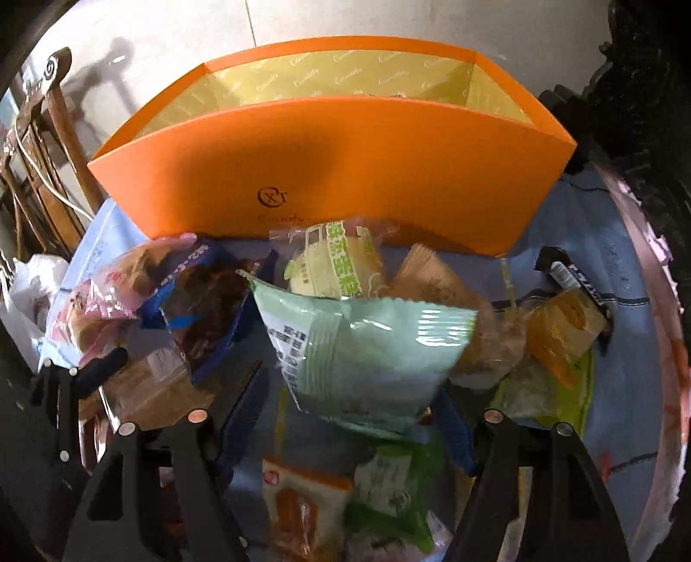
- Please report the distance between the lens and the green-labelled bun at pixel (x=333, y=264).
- 13.9 centimeters.
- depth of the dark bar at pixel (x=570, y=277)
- 15.1 centimeters.
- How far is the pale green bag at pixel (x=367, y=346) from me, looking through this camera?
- 8.0 centimeters.
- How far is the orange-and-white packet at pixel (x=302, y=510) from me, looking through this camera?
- 9.4 centimeters.
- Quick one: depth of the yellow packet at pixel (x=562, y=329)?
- 11.2 centimeters.
